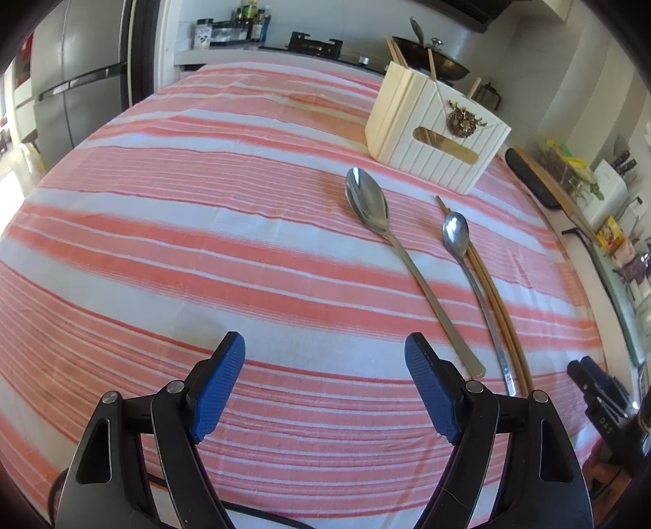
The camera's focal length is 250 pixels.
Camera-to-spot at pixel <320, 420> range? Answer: Roughly 4.3 inches.
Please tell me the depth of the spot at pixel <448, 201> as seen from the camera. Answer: It's about 10.8 inches away.
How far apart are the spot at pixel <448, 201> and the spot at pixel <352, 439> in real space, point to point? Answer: About 10.8 inches.
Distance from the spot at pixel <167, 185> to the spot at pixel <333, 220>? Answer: About 5.9 inches, straight-line.
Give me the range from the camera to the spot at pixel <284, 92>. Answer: 15.0 inches from the camera.
